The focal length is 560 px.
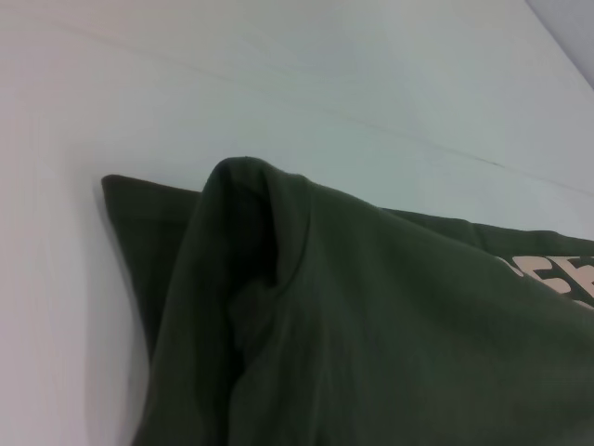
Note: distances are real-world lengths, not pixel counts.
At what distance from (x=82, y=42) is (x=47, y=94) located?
47 millimetres

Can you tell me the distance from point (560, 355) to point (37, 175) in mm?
273

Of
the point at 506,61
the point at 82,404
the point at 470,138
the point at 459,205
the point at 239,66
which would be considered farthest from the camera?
the point at 506,61

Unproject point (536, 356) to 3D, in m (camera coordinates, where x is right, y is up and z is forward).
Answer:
(0.129, -0.068, 0.299)

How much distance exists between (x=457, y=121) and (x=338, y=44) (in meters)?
0.126

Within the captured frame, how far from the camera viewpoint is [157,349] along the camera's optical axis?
0.645ft

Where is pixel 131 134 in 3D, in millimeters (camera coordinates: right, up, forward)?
(-73, 42, 260)

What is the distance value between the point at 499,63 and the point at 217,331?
1.928 feet

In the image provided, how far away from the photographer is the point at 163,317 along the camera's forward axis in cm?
20.3

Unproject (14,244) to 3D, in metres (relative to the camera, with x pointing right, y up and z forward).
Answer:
(-0.095, -0.006, 0.196)

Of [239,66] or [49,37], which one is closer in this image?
[49,37]

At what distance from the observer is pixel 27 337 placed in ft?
0.589

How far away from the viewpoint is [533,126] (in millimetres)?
599

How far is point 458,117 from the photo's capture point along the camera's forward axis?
50.0 centimetres

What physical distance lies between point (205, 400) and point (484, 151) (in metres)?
0.373

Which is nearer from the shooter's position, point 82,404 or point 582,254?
point 82,404

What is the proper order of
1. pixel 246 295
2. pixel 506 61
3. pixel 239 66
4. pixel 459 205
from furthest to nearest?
pixel 506 61 → pixel 459 205 → pixel 239 66 → pixel 246 295

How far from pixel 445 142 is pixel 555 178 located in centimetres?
15.6

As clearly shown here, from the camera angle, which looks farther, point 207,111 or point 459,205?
point 459,205

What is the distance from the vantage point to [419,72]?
51.0cm

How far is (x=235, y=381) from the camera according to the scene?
201mm

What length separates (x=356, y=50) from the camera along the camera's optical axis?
463mm

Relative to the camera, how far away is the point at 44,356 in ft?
0.586
